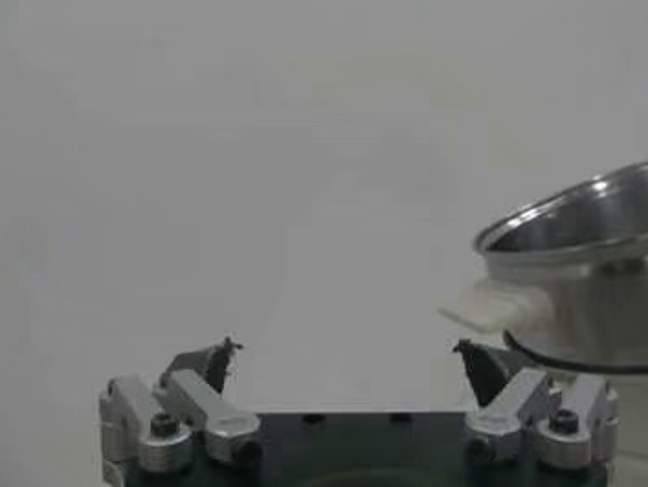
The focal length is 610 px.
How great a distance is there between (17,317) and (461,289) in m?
0.495

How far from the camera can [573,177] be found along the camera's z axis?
2.277 feet

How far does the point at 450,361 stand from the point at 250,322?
9.31 inches

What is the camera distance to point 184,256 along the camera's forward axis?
66.3cm

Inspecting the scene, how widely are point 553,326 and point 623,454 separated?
0.277 feet

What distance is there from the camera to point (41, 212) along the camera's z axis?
25.14 inches

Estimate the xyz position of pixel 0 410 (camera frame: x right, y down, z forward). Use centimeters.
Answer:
(-35.5, 18.3, 66.3)

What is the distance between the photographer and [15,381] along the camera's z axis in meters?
0.660

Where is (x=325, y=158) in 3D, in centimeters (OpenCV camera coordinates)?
(0.2, -9.3, 66.4)

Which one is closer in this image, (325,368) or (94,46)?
(94,46)

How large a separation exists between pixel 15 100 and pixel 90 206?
134mm

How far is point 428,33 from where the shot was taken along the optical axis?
65.5 cm

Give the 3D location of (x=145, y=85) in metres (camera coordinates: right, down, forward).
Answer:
(-0.189, -0.168, 0.631)

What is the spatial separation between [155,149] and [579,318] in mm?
466

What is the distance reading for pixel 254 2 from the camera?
2.066 feet

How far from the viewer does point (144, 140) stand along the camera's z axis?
0.640 meters

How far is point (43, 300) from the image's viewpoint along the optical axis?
2.138 ft

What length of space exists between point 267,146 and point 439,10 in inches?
9.49

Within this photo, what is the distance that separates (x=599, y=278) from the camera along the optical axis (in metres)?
0.321
